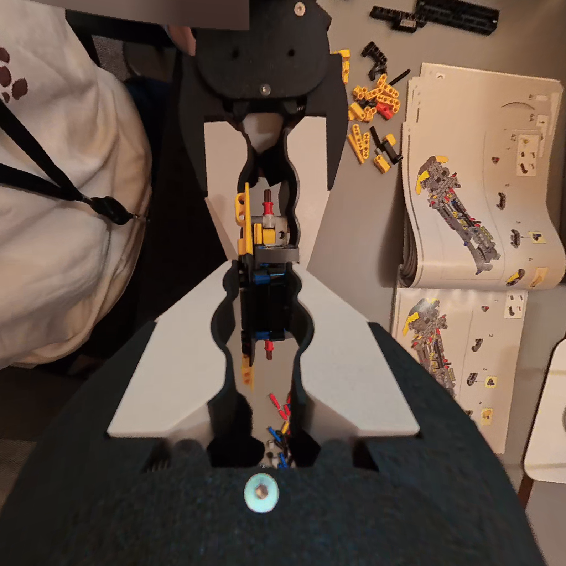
### How much greater is the camera distance to the surface at (557, 35) than to the surface at (181, 443), in cm? Format: JSON
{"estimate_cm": 35.1}

### Which is at less depth: the surface at (416, 401) or the surface at (27, 427)? Format: JSON
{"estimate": "surface at (416, 401)"}

### Am I right that the surface at (440, 81) is closer to the camera than the surface at (89, 360), or not? Format: JSON
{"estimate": true}

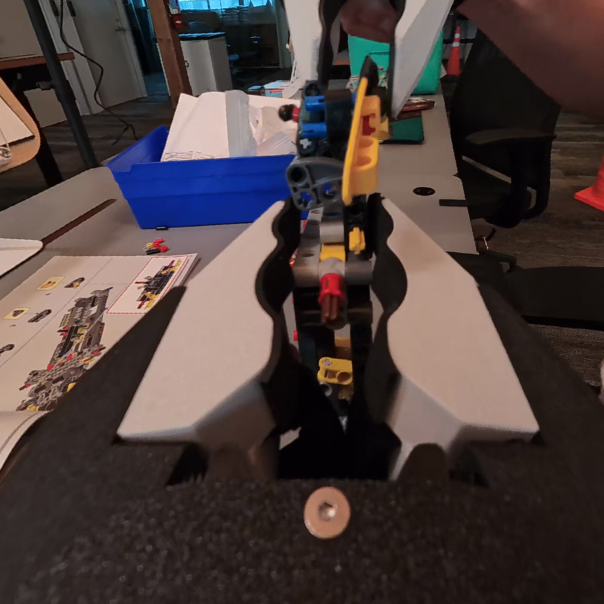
### Which is at less depth: the surface at (42, 103) or the surface at (96, 542)? Format: JSON
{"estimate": "surface at (96, 542)"}

### Am I right that the surface at (409, 415) is closer to the camera than the surface at (416, 76), or not? Format: JSON
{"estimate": true}

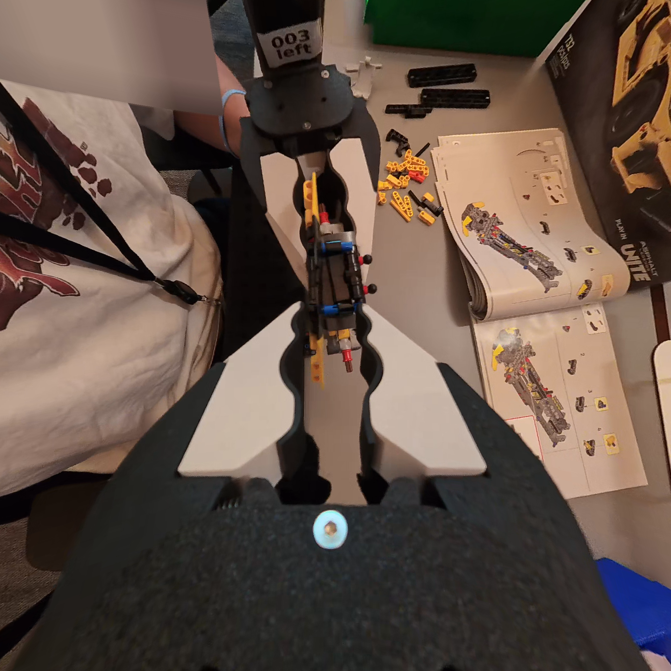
### Which is at less depth: the surface at (363, 259) or the surface at (654, 336)? Format: JSON
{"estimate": "surface at (363, 259)"}

